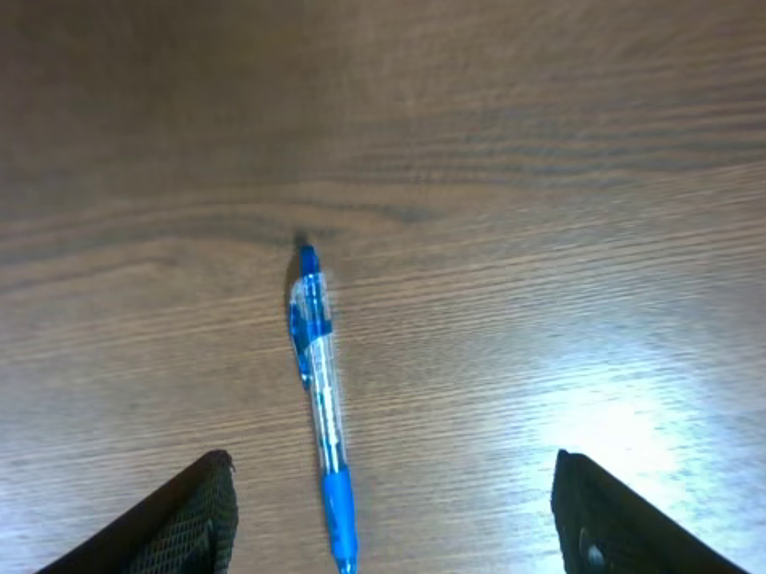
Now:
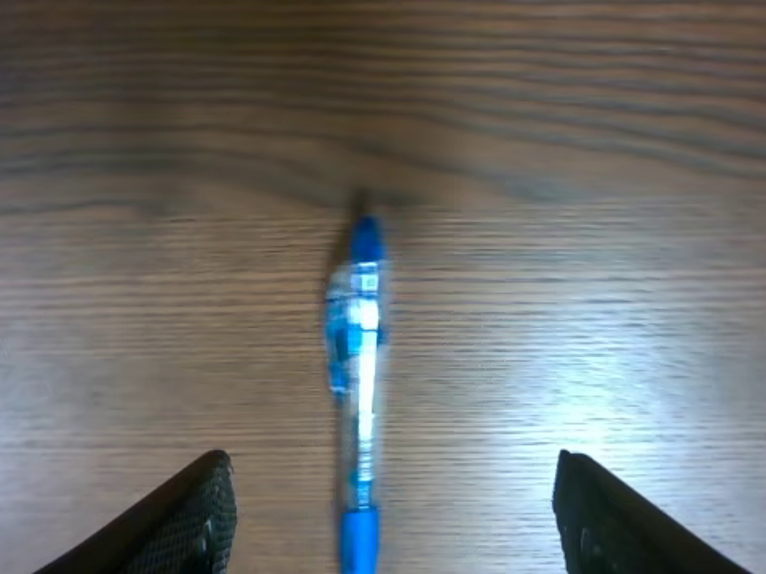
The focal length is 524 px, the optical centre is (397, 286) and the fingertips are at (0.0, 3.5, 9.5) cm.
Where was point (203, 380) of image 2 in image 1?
[207, 384]
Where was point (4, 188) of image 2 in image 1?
[67, 262]
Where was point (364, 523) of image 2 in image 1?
[340, 483]
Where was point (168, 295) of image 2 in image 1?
[179, 321]
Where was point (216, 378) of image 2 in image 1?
[217, 381]
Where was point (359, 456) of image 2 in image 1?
[326, 423]
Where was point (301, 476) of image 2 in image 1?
[289, 455]
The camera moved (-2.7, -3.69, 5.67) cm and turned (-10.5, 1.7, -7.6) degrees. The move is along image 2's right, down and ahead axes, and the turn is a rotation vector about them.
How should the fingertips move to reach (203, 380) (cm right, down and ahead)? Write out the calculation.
Same point in image 1: (207, 384)
Lens distortion: small
Corrected for the turn = (207, 384) rotated by (10.5, -1.7, 7.6) degrees = (187, 261)
Parallax in y = 261 − 380 = -119 px
Pixels from centre = 261 − 286 = -25 px
Depth = (focal length × move down − pixels from centre × move ahead) / parallax = (524 × (-3.69) − (-25) × 5.67) / (-119) = (-1933.56 − (-141.75)) / (-119) = -1791.81 / (-119) = 15.1 cm
Right of the camera = (x − centre x) × depth / focal length = (203 − 397) × 15.1 / 524 = -5.6 cm
Down from the camera = (y − centre y) × depth / focal length = (380 − 286) × 15.1 / 524 = 2.7 cm
From the fingertips = (right, down, depth) − fingertips = (-5.6, 2.7, 15.1) − (0.0, 3.5, 9.5) = (-5.6, -0.8, 5.6) cm
Between the fingers? no
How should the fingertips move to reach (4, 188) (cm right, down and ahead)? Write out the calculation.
Same point in image 1: (67, 262)
Lens distortion: small
Corrected for the turn = (67, 262) rotated by (10.5, -1.7, 7.6) degrees = (46, 115)
Parallax in y = 115 − 188 = -73 px
Pixels from centre = 115 − 286 = -171 px
Depth = (focal length × move down − pixels from centre × move ahead) / parallax = (524 × (-3.69) − (-171) × 5.67) / (-73) = (-1933.56 − (-969.57)) / (-73) = -963.99 / (-73) = 13.2 cm
Right of the camera = (x − centre x) × depth / focal length = (4 − 397) × 13.2 / 524 = -9.9 cm
Down from the camera = (y − centre y) × depth / focal length = (188 − 286) × 13.2 / 524 = -2.5 cm
From the fingertips = (right, down, depth) − fingertips = (-9.9, -2.5, 13.2) − (0.0, 3.5, 9.5) = (-9.9, -6.0, 3.7) cm
Between the fingers? no
